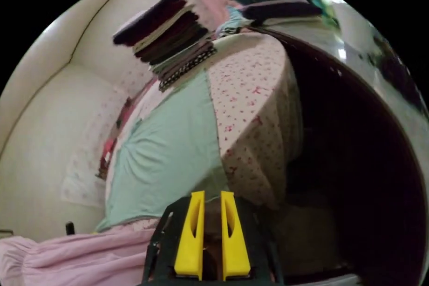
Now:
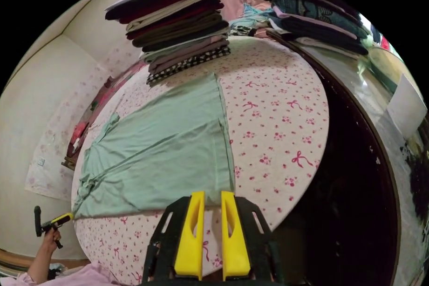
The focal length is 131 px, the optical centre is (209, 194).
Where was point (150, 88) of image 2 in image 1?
[162, 93]
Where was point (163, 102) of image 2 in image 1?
[171, 98]
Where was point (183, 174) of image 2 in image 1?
[183, 129]
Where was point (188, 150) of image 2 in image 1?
[186, 115]
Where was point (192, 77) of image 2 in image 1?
[190, 77]
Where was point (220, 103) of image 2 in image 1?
[206, 84]
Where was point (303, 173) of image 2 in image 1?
[260, 96]
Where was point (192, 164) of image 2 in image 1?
[188, 121]
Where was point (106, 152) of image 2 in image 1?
[134, 144]
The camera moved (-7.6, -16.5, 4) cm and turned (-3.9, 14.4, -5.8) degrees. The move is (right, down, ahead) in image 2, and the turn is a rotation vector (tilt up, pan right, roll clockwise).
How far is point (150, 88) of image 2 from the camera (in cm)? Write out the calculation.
In image 1: (162, 93)
Lens distortion: too large to triangulate
Depth by eye ≈ 43.3 cm
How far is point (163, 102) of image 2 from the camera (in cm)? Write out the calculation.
In image 1: (171, 98)
Lens distortion: too large to triangulate
Depth by eye ≈ 33.9 cm
